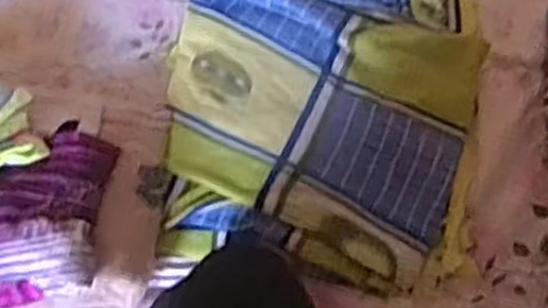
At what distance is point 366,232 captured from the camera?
943 mm

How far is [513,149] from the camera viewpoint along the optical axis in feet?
3.197

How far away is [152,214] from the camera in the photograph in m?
0.924

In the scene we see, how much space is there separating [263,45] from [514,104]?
12.66 inches

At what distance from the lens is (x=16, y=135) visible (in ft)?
3.007

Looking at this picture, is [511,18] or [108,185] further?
[511,18]

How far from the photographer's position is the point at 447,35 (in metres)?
0.984

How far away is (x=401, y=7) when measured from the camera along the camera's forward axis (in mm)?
1001

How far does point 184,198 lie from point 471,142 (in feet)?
1.170

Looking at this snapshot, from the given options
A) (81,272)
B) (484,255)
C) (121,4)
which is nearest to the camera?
(81,272)

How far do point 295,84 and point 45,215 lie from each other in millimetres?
324

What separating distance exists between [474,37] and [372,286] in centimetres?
33.5

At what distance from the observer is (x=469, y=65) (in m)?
0.977

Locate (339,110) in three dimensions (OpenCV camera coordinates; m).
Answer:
(0.079, -0.052, 0.956)

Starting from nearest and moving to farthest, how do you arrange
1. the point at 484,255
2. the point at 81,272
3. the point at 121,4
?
the point at 81,272 < the point at 484,255 < the point at 121,4

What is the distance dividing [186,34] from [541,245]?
0.509 m

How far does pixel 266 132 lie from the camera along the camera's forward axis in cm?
95.7

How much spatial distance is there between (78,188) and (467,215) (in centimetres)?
45.5

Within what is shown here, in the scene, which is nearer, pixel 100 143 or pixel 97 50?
pixel 100 143

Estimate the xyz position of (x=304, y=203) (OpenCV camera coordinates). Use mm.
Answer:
(36, 58, 937)

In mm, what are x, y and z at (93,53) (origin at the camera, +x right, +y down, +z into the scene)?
(-232, -130, 1039)

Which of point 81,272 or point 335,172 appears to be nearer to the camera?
point 81,272

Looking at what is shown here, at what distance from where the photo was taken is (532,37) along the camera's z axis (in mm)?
1029
